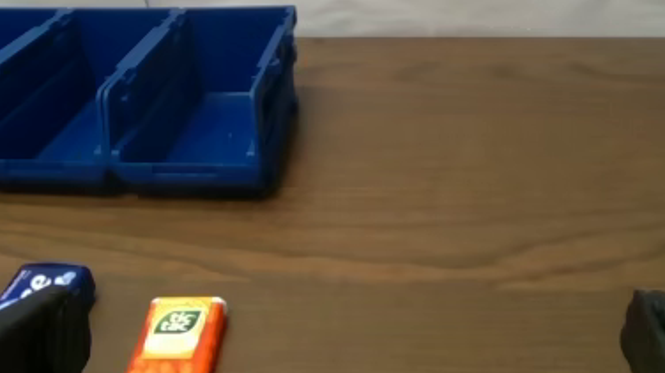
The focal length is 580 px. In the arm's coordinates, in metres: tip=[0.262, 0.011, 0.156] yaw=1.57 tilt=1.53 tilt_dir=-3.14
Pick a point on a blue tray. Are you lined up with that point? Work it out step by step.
Blue tray: at (177, 91)
Where the gripper would land if lowered vertically: below the image
Error right in the image ≈ -0.154 m
Error up in the image ≈ 0.323 m
Image right, in the arm's axes = (cos(yaw), sin(yaw)) = (cos(1.57), sin(1.57)) = (0.001, 1.000)
Image up, in the arm's axes = (-sin(yaw), cos(yaw)) = (-1.000, 0.001)
Move = error right × image right + error up × image up = -0.154 × (0.001, 1.000) + 0.323 × (-1.000, 0.001) = (-0.323, -0.154) m
Goal = tip + move = (0.262, 0.011) + (-0.323, -0.154) = (-0.061, -0.143) m
Distance to move = √((-0.323)² + (-0.154)²) = 0.358 m
Lined up (within 0.02 m)? 0.358 ≥ 0.02, so no
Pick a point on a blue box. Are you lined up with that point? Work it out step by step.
Blue box: at (55, 269)
Where the gripper would land if lowered vertically: below the image
Error right in the image ≈ -0.169 m
Error up in the image ≈ 0.145 m
Image right, in the arm's axes = (cos(yaw), sin(yaw)) = (cos(1.57), sin(1.57)) = (0.001, 1.000)
Image up, in the arm's axes = (-sin(yaw), cos(yaw)) = (-1.000, 0.001)
Move = error right × image right + error up × image up = -0.169 × (0.001, 1.000) + 0.145 × (-1.000, 0.001) = (-0.145, -0.169) m
Goal = tip + move = (0.262, 0.011) + (-0.145, -0.169) = (0.117, -0.158) m
Distance to move = √((-0.145)² + (-0.169)²) = 0.223 m
Lined up (within 0.02 m)? 0.223 ≥ 0.02, so no
